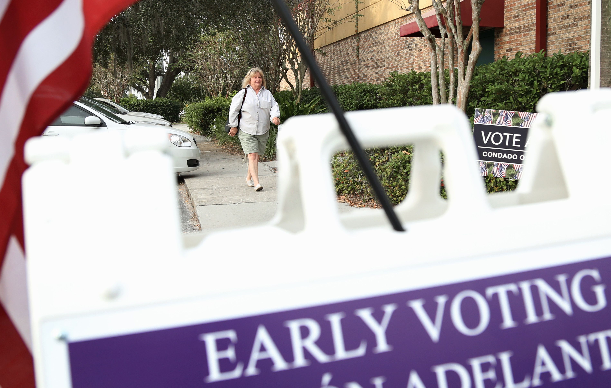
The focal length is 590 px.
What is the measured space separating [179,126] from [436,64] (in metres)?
26.2

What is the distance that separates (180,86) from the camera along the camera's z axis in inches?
1904

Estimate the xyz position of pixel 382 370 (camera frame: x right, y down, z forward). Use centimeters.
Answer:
(13, 30, 100)

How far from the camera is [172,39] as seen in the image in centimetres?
2138

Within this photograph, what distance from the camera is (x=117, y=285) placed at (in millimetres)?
924

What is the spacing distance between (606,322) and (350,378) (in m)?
0.51

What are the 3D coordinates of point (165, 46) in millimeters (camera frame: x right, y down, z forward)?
(-5283, -5598, 22490)

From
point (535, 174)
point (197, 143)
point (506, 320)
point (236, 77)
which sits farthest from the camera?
point (236, 77)

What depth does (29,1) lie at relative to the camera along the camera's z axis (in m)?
1.49

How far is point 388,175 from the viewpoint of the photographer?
24.8 ft

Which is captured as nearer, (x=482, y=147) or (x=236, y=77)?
(x=482, y=147)

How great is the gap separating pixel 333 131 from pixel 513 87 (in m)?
8.00

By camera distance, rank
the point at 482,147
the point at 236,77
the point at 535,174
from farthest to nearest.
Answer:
1. the point at 236,77
2. the point at 482,147
3. the point at 535,174

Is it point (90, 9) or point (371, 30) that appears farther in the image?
point (371, 30)

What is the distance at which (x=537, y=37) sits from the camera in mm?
11142

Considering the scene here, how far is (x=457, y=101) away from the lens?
799 cm

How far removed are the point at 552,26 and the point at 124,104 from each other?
62.8ft

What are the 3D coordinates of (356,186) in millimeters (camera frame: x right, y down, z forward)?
(697, -99, 8102)

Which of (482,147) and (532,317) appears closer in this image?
(532,317)

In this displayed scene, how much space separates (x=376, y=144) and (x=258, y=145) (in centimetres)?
836

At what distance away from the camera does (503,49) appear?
1238 cm

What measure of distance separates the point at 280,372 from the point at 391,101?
13051mm

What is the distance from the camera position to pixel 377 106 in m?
16.7
